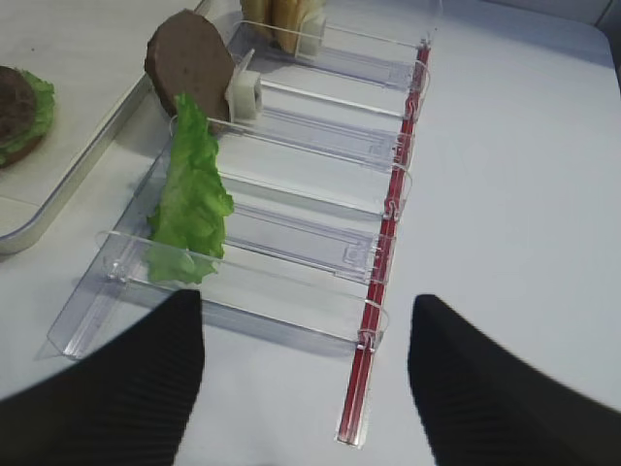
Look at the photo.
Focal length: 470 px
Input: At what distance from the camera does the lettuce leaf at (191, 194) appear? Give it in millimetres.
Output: ~269 mm
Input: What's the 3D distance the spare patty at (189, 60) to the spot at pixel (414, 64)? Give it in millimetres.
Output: ~231 mm
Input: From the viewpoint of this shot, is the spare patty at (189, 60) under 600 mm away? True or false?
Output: true
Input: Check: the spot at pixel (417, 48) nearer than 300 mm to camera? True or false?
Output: false
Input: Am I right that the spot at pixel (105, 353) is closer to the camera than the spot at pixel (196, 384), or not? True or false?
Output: true
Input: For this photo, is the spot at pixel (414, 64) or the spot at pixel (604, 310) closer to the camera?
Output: the spot at pixel (604, 310)
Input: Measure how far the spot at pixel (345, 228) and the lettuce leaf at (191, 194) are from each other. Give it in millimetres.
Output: ~124 mm
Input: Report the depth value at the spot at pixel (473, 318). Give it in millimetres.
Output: ~314 mm
